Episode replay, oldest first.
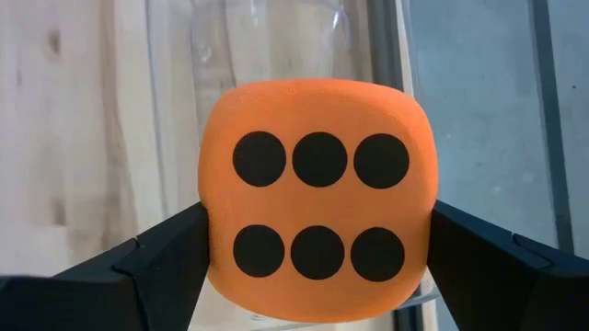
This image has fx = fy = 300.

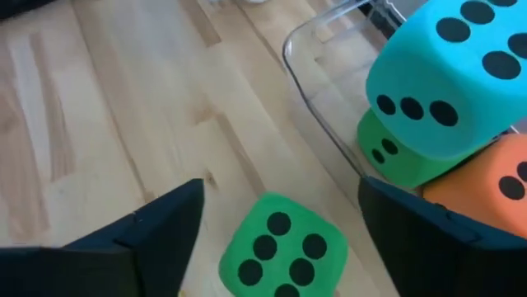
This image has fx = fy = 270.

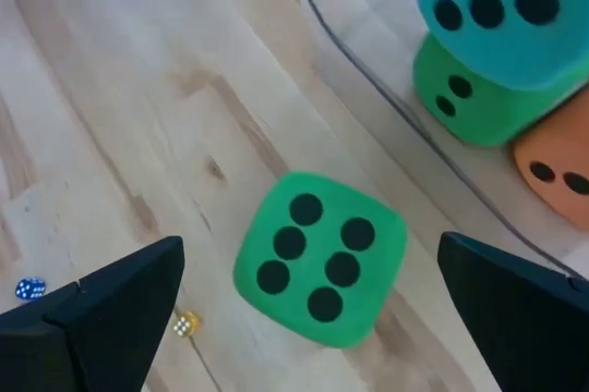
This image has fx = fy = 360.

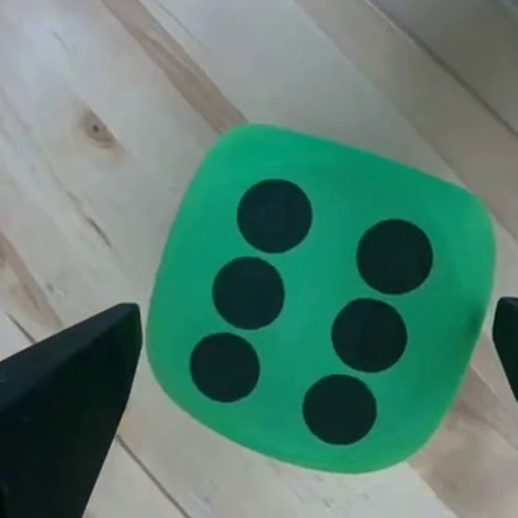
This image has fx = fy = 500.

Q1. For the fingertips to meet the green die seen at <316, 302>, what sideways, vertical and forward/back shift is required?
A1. left by 0.2 cm, up by 0.4 cm and forward by 0.6 cm

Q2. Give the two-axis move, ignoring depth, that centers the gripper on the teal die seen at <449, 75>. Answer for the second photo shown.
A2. right by 8.5 cm and up by 4.3 cm

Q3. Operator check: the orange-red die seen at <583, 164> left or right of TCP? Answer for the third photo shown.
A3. right

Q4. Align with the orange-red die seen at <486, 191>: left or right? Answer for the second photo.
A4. right

